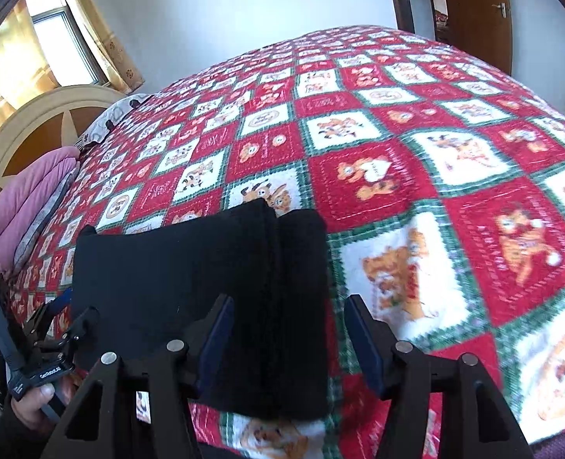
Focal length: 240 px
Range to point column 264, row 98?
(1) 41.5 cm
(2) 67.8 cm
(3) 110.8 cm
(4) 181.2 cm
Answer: 1
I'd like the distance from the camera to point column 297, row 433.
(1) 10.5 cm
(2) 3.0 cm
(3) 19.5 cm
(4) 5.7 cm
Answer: 1
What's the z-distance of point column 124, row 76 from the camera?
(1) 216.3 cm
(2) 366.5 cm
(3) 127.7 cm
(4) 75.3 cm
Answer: 3
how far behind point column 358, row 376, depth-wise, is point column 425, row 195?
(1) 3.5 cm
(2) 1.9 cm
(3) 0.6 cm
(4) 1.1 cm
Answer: 1
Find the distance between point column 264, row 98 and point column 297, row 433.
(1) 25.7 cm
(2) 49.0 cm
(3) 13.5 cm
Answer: 2
